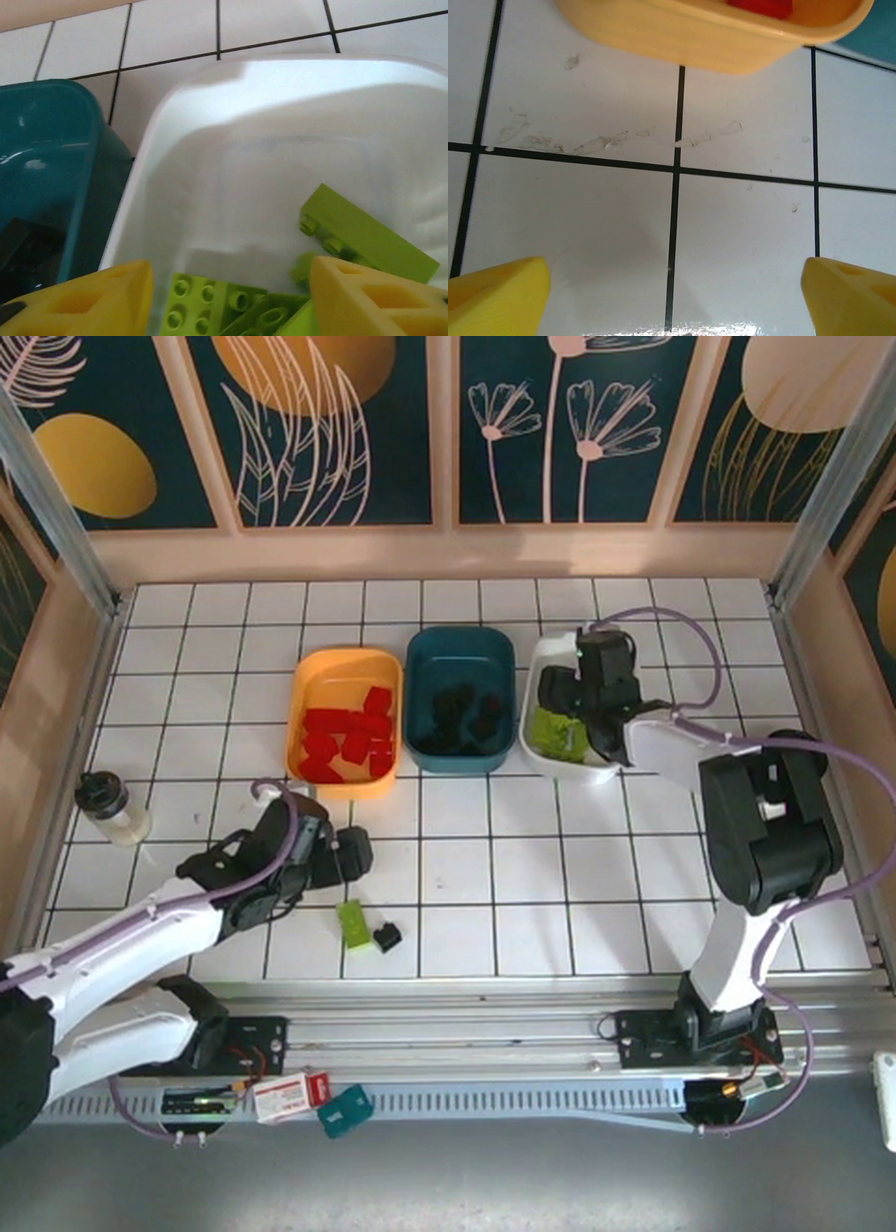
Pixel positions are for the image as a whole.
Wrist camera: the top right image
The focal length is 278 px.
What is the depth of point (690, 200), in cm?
15.8
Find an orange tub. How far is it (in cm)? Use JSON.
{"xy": [693, 39], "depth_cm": 12.4}
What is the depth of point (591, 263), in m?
0.138
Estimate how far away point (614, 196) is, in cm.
14.5
